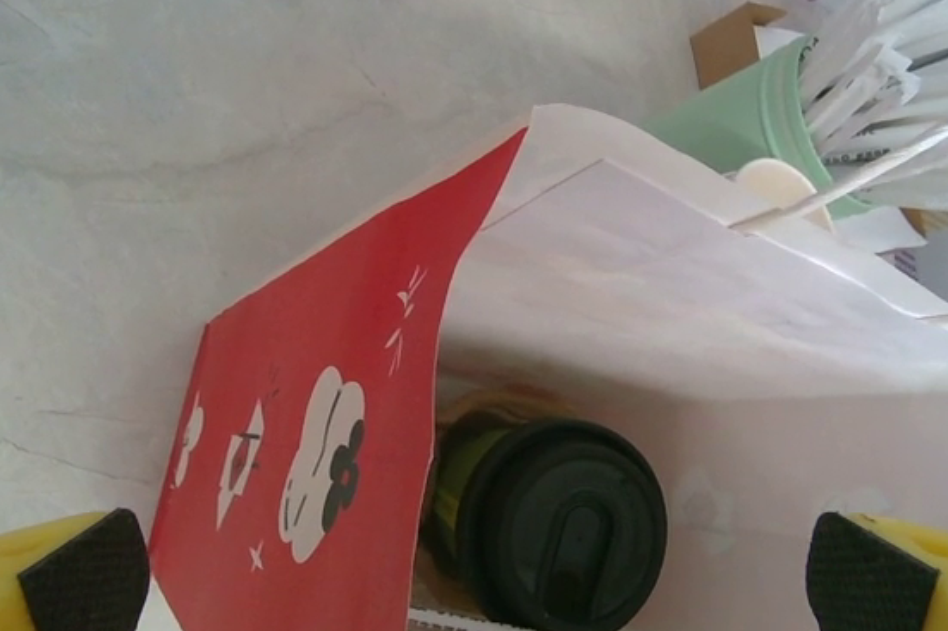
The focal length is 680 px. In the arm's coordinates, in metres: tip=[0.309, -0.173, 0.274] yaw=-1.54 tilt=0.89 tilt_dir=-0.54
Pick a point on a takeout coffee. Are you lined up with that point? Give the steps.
Takeout coffee: at (558, 523)
Going straight down, the gripper lands at: (196, 505)
Error right in the image ≈ 0.119 m
Error up in the image ≈ -0.008 m
Image right, in the arm's axes = (cos(yaw), sin(yaw)) = (cos(-1.54), sin(-1.54)) = (0.031, -1.000)
Image up, in the arm's axes = (-sin(yaw), cos(yaw)) = (1.000, 0.031)
Move = error right × image right + error up × image up = 0.119 × (0.031, -1.000) + (-0.008) × (1.000, 0.031) = (-0.004, -0.119) m
Target = tip + move = (0.309, -0.173) + (-0.004, -0.119) = (0.305, -0.292) m
Distance to move = √((-0.004)² + (-0.119)²) = 0.119 m
Lined up (within 0.02 m)? 0.119 ≥ 0.02, so no
